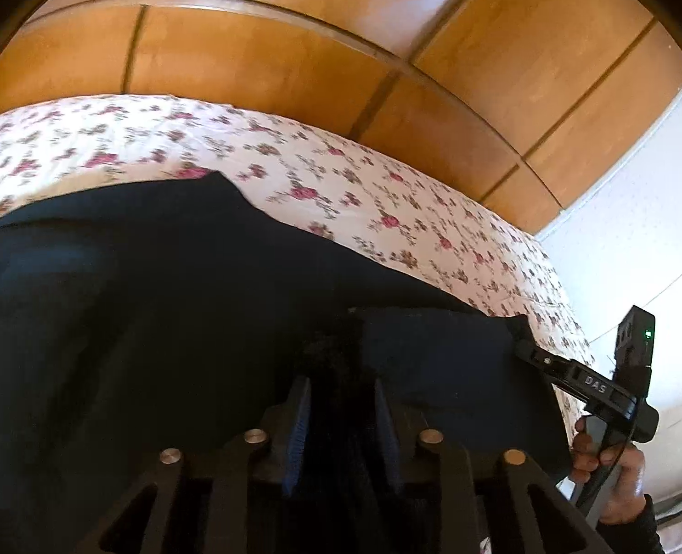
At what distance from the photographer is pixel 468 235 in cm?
43.6

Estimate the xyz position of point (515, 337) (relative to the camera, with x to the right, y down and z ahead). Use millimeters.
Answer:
(173, 56, 237)

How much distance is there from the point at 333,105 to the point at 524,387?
457 millimetres

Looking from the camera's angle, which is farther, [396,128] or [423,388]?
[396,128]

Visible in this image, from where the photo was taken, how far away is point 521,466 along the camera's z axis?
52mm

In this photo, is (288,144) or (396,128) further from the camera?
(396,128)

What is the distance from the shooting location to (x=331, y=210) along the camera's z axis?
26.7 centimetres

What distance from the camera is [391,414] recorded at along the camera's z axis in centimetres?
8.4

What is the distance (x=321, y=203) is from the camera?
266 mm

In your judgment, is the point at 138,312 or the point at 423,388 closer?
the point at 138,312

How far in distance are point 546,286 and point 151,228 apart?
745mm

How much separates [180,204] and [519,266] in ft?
1.961

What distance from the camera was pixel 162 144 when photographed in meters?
0.213

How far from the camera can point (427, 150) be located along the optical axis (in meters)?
0.501

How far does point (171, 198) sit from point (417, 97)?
42.5 centimetres

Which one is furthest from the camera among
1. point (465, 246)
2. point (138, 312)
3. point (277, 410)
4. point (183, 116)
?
point (465, 246)

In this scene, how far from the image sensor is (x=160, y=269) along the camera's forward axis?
13.1 cm

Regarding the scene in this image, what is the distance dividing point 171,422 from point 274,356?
0.061 meters

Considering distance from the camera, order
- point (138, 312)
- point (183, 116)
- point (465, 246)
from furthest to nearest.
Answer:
point (465, 246) > point (183, 116) > point (138, 312)

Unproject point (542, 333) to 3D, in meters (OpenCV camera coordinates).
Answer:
(0.356, 0.091, 0.400)

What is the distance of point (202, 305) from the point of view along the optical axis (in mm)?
133

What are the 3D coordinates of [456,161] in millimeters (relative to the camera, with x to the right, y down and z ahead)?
(242, -250, 531)

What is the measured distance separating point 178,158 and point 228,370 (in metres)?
0.203
